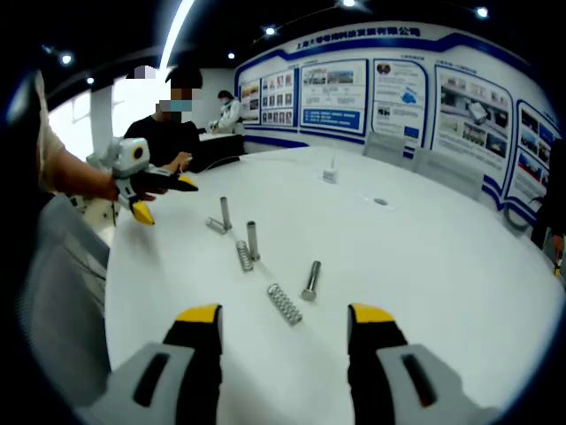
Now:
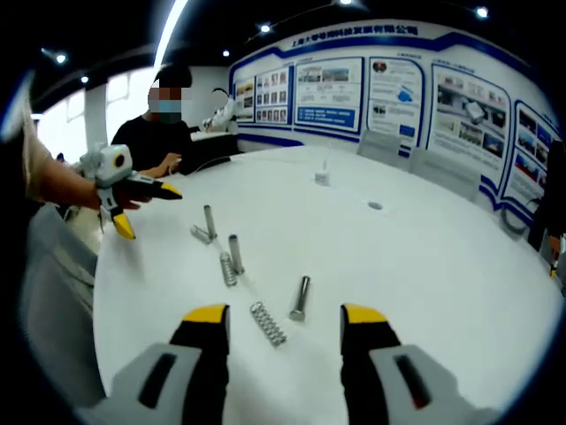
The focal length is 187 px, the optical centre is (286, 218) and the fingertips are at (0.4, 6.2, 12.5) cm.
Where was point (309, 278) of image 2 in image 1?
[319, 263]
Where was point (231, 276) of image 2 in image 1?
[247, 262]
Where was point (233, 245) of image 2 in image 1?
[251, 232]
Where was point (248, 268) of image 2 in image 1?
[263, 255]
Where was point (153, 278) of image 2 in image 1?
[168, 265]
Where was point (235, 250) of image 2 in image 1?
[252, 237]
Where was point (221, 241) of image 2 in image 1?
[236, 231]
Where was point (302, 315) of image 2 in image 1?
[314, 295]
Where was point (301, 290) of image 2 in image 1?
[312, 274]
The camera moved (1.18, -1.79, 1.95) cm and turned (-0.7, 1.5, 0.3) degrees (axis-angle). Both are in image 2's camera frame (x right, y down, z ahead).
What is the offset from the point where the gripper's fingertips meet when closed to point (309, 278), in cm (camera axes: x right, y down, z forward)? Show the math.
Match in image 1: (319, 263)
Lens distortion: small
Without the rotation = (319, 263) rotated by (0.7, -1.5, -0.3) degrees = (314, 260)
Shift in y = 260 - 278 = -18 px
Pixels from centre = 260 - 218 = 42 px
Depth = (focal length * move down - pixels from centre * move ahead) / shift = (187 * (-1.79) - 42 * 1.95) / (-18) = (-334.73 - 81.9) / (-18) = -416.63 / (-18) = 23.1 cm
Right of the camera ~ 3.0 cm
Down from the camera ~ 7.7 cm
Offset = (right, down, depth) - fingertips = (3.0, 7.7, 23.1) - (0.4, 6.2, 12.5) = (2.6, 1.5, 10.6) cm
Between the fingers? no
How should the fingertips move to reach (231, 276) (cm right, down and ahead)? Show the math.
Match in image 1: (247, 262)
Lens distortion: too large to triangulate
Estimated depth ~ 22.7 cm
Right of the camera ~ -7.1 cm
Down from the camera ~ 7.5 cm
Offset = (right, down, depth) - fingertips = (-7.1, 7.5, 22.7) - (0.4, 6.2, 12.5) = (-7.5, 1.3, 10.2) cm
Between the fingers? no
